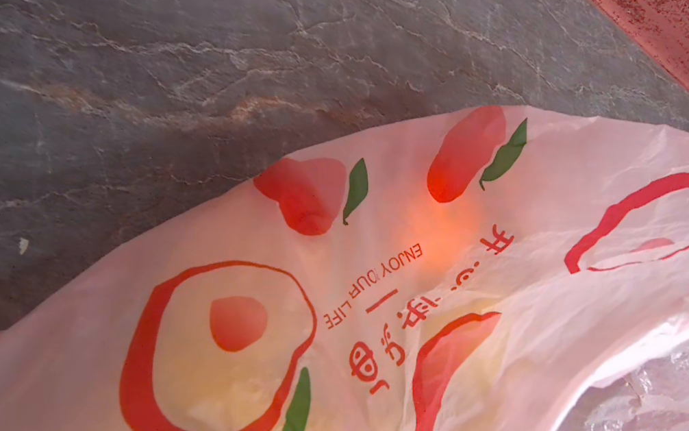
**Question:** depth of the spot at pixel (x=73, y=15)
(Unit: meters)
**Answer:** Somewhere near 0.249 m.

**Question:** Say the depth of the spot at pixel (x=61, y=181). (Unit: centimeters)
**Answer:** Somewhere near 23.5 cm.

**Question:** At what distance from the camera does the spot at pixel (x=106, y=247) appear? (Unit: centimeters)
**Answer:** It's roughly 23.8 cm from the lens.

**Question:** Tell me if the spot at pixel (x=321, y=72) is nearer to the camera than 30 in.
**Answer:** Yes.

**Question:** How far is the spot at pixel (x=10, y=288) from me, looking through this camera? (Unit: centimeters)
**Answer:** Its depth is about 22.1 cm.

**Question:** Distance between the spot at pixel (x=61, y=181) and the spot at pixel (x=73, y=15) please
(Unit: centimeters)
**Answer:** That's roughly 7.6 cm.

